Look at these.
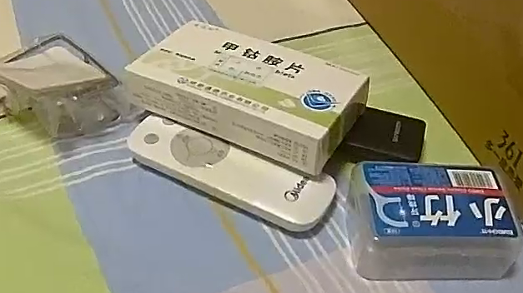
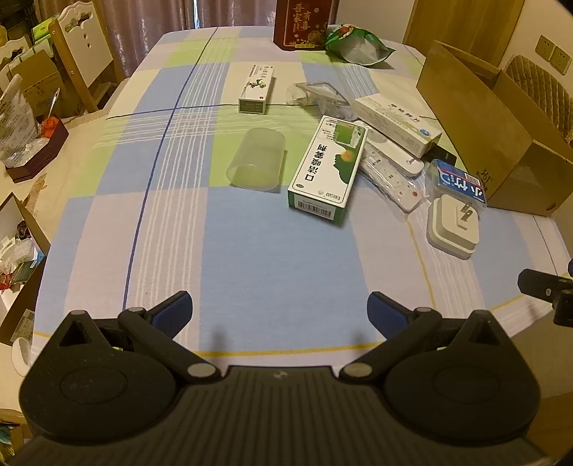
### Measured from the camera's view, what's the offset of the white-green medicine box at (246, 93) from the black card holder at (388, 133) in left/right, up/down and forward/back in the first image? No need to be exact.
left 3 inches / up 1 inch / back 1 inch

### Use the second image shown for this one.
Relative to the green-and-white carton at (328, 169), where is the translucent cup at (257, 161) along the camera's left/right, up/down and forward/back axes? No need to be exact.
left 3 inches / up 0 inches / forward 1 inch

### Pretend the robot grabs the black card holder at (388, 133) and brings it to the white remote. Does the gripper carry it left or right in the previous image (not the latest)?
left

